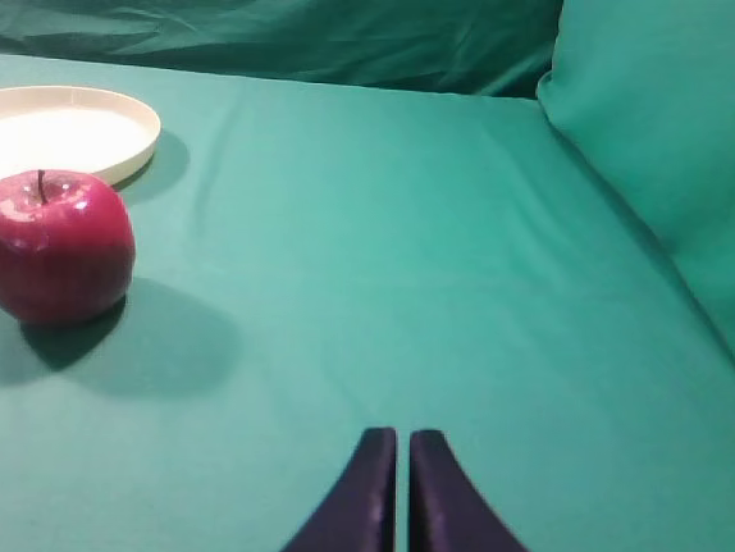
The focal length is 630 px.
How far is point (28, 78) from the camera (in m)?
0.61
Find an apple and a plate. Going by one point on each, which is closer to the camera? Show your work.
Apple: pixel (56, 247), depth ≈ 29.7 cm
Plate: pixel (68, 128), depth ≈ 52.0 cm
Comparison: 29.7 < 52.0
Closer: apple
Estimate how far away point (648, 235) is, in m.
0.47
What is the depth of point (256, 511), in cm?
26.0
